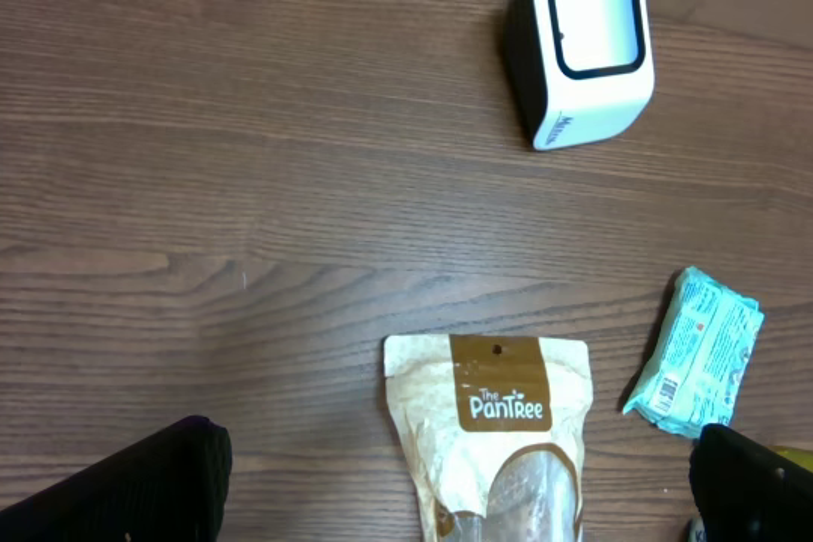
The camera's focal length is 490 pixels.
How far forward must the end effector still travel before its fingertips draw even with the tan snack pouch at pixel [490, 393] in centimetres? ~17.8cm
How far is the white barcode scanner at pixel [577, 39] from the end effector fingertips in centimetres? ~31.2cm
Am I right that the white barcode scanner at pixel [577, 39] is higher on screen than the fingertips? Yes
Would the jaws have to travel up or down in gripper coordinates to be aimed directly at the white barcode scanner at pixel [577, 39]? Up
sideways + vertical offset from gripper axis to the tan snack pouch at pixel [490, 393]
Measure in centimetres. Right: 2.2cm; down: 13.7cm
